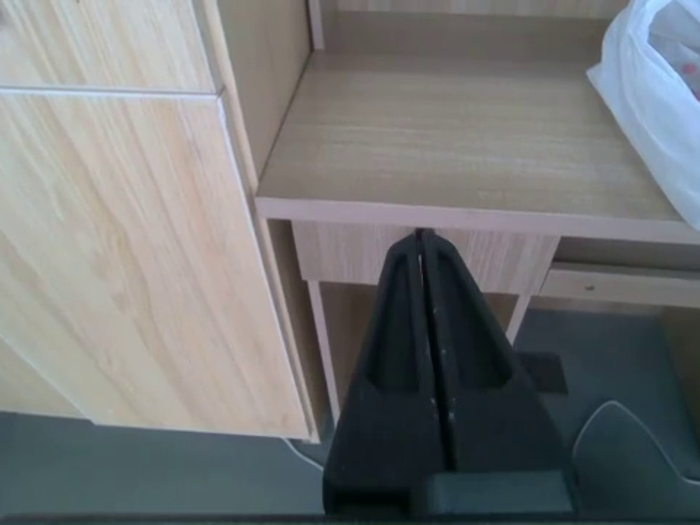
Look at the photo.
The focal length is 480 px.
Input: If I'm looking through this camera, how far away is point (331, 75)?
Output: 55.9 centimetres
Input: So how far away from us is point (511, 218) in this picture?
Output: 41.6 centimetres
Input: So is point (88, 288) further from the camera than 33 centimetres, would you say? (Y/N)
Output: Y
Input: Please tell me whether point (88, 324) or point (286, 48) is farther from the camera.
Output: point (88, 324)
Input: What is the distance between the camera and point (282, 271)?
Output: 52.0 centimetres
